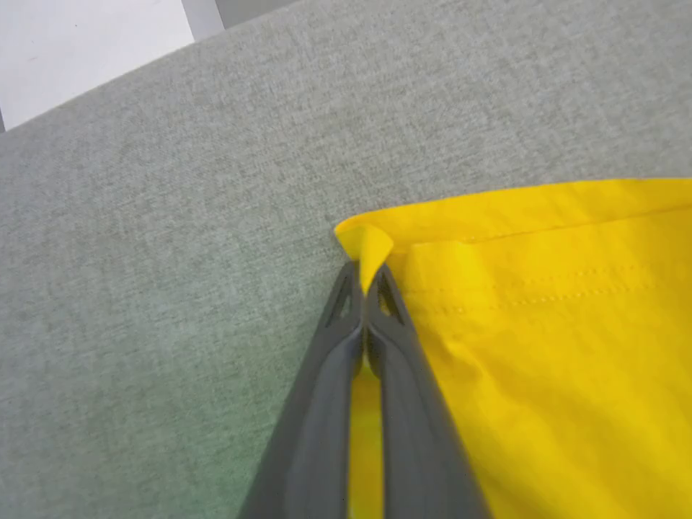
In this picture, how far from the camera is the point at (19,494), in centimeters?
Somewhere near 9.8 cm.
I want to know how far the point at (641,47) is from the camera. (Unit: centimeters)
I'd say 8.5 cm.
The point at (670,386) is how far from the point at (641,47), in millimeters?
That's roughly 88 mm.
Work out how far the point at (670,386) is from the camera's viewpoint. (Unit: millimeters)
Close to 86 mm.
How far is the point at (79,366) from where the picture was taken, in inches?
Roughly 3.8 in from the viewpoint.
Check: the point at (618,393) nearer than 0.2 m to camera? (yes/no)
Yes.
